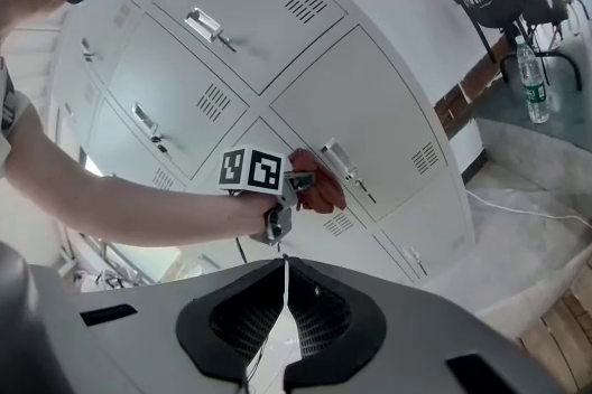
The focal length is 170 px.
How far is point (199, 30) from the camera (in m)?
0.281
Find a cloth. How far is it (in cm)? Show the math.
Position in the image: (326, 196)
Endpoints: (313, 154), (323, 213)
Size in the image = √((323 − 313)² + (213 − 154)²) = 60 px
Real size ≈ 12.8 cm
Distance from the camera = focal length × real size ÷ size in the image = 170 × 12.8 ÷ 60 = 36.3 cm
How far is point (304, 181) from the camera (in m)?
0.317
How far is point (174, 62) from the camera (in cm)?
31.3
